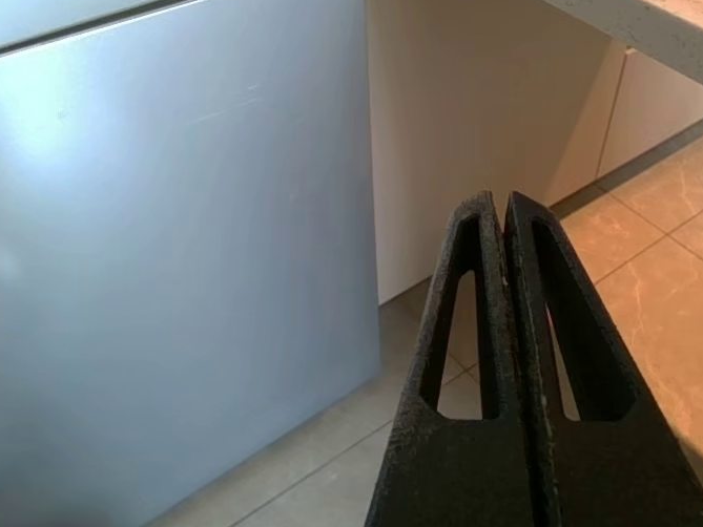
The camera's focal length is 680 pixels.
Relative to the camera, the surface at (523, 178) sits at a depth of 47.7 inches.
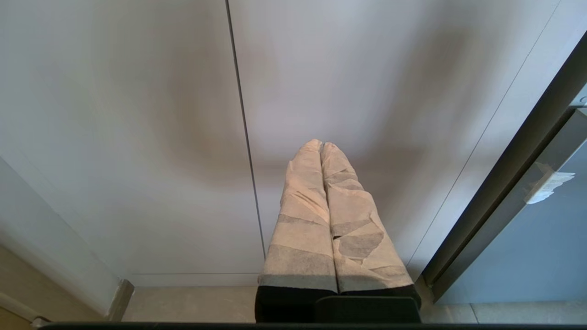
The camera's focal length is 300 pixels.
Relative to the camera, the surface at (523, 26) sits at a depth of 16.8 inches.
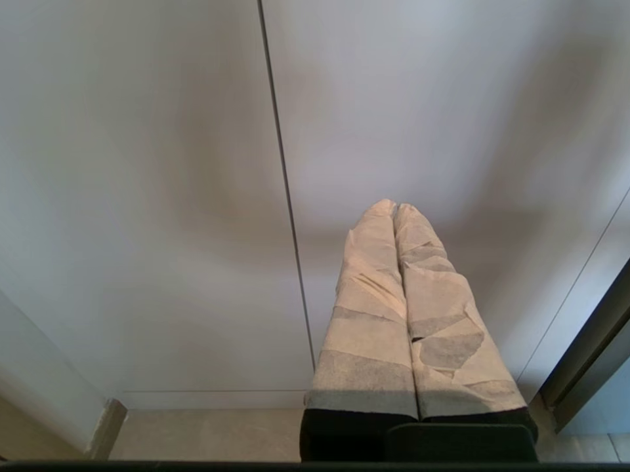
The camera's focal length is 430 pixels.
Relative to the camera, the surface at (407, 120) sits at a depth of 18.7 inches.
